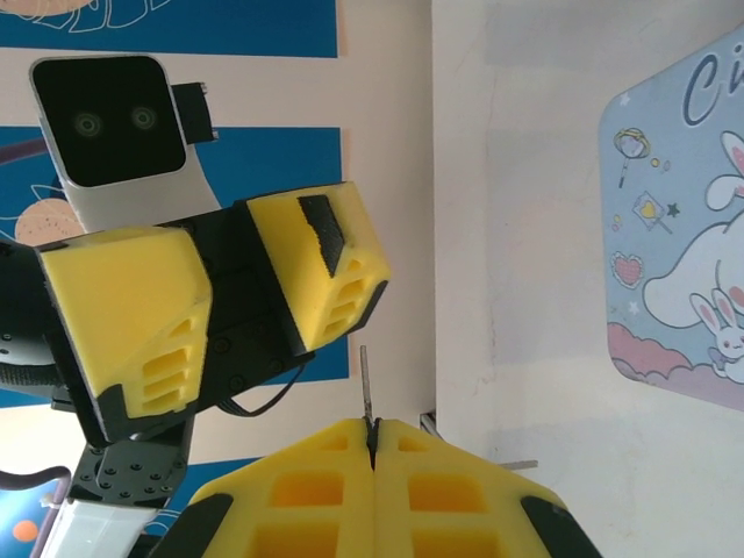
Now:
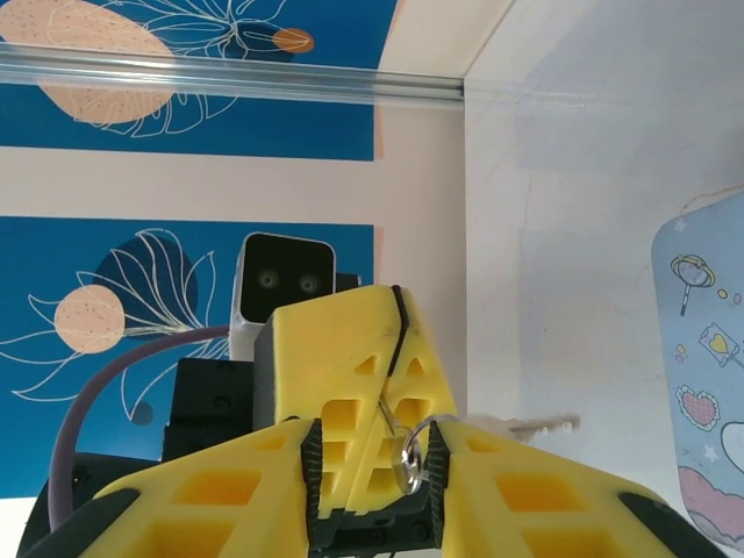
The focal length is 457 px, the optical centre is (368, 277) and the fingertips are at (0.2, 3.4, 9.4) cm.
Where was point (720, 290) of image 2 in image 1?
[653, 159]
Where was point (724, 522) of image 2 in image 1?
[639, 362]
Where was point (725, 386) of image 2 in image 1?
[651, 247]
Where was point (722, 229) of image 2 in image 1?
[660, 100]
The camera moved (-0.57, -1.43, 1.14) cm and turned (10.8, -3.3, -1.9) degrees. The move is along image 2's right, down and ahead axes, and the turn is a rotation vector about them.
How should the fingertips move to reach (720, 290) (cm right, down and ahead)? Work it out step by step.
Match in image 1: (653, 159)
Lens distortion: small
Corrected for the turn = (653, 159) rotated by (-10.8, 3.3, 1.9) degrees = (684, 255)
Parallax in x = 684 - 720 = -36 px
Pixels from centre = 684 - 368 = 316 px
Depth = (focal length · move right - pixels from centre · move ahead) / parallax = (457 · (-0.57) - 316 · 1.14) / (-36) = (-260.49 - 360.24) / (-36) = -620.73 / (-36) = 17.2 cm
Right of the camera ≈ 13.4 cm
Down from the camera ≈ 0.5 cm
From the fingertips = (right, down, depth) - fingertips = (13.4, 0.5, 17.2) - (0.2, 3.4, 9.4) = (13.2, -2.9, 7.8) cm
Is that point where the fingertips would close? no
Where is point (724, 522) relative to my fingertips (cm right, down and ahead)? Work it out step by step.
Match in image 1: (639, 362)
Lens distortion: small
Corrected for the turn = (639, 362) rotated by (-10.8, 3.3, 1.9) degrees = (689, 471)
Parallax in y = 471 - 522 = -51 px
Pixels from centre = 471 - 277 = 194 px
Depth = (focal length · move down - pixels from centre · move ahead) / parallax = (457 · (-1.43) - 194 · 1.14) / (-51) = (-653.51 - 221.16) / (-51) = -874.67 / (-51) = 17.2 cm
Right of the camera ≈ 13.6 cm
Down from the camera ≈ 9.3 cm
From the fingertips = (right, down, depth) - fingertips = (13.6, 9.3, 17.2) - (0.2, 3.4, 9.4) = (13.4, 5.9, 7.8) cm
Is that point where the fingertips would close? no
